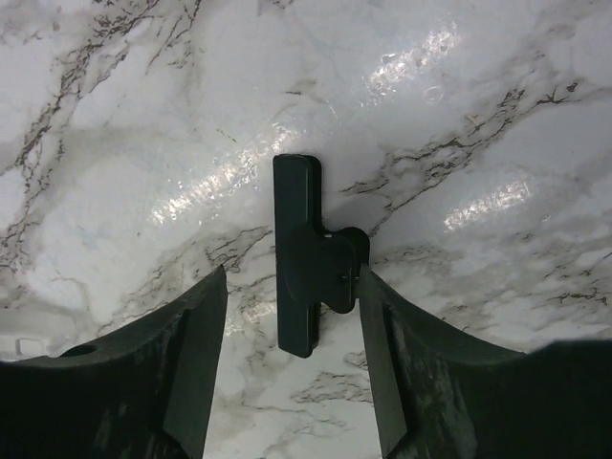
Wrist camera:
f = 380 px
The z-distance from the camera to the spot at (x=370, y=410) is 20.4 cm.
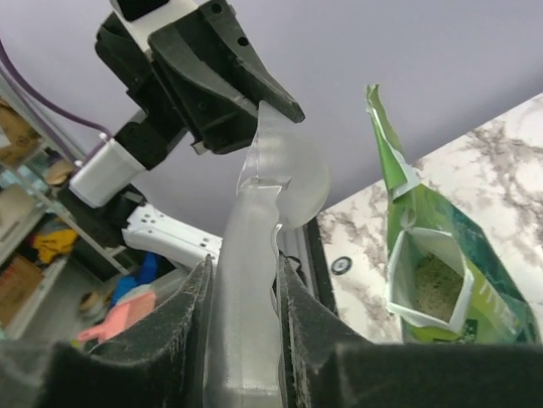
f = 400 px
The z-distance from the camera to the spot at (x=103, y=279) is 304.2 cm.
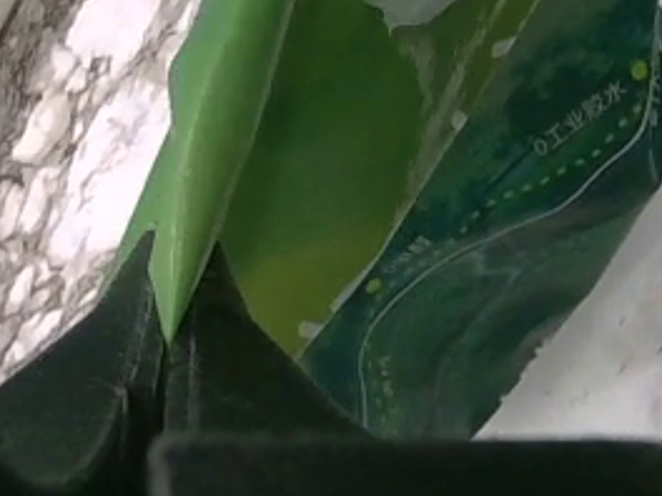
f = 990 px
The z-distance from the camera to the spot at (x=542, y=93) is 22.6 cm.
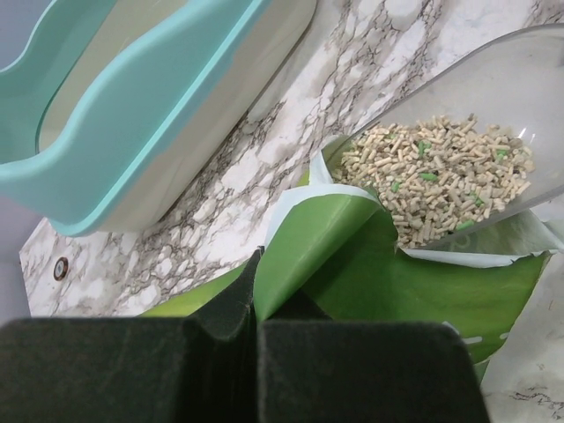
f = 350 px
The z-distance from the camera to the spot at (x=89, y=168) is 35.6 cm.
